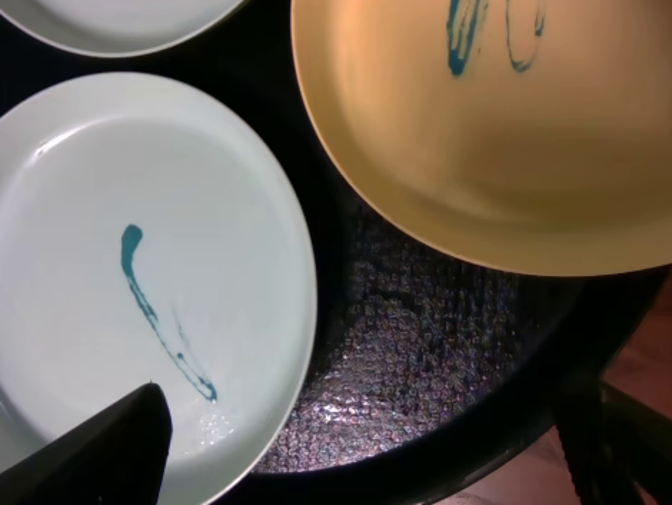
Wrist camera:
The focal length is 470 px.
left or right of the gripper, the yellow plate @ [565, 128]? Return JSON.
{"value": "right"}

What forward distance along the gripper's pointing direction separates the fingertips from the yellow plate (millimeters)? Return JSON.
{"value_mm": 83}

